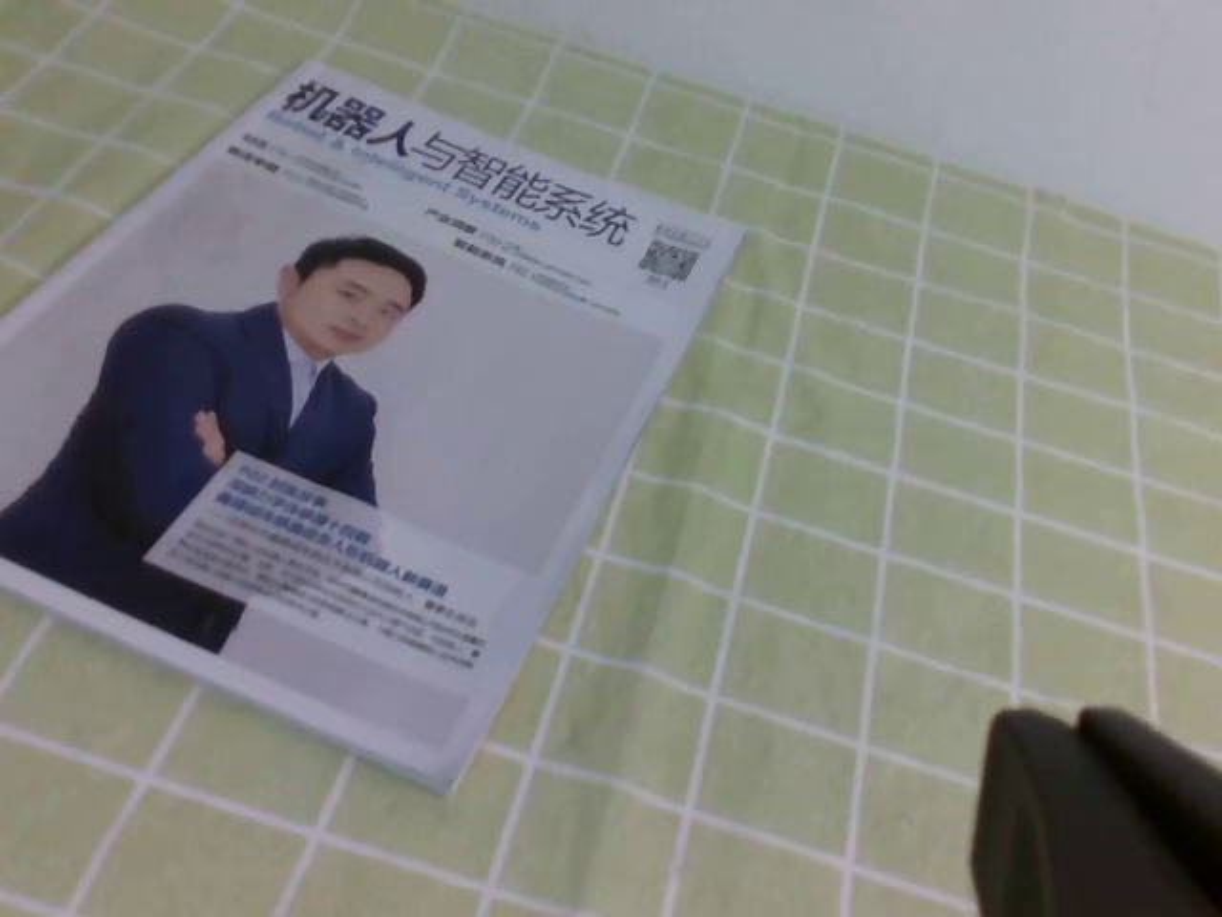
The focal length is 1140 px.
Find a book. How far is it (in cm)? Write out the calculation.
Pixel: (325, 409)
Edge pixels: (63, 268), (597, 513)
Apparent size = √((597 - 63)² + (513 - 268)²) = 588 px
Actual size ≈ 21.7 cm
Distance = focal length · actual size / apparent size = 1140 · 21.7 / 588 = 42.1 cm
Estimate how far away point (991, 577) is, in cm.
41.9
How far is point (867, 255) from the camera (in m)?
0.53
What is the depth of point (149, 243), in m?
0.44
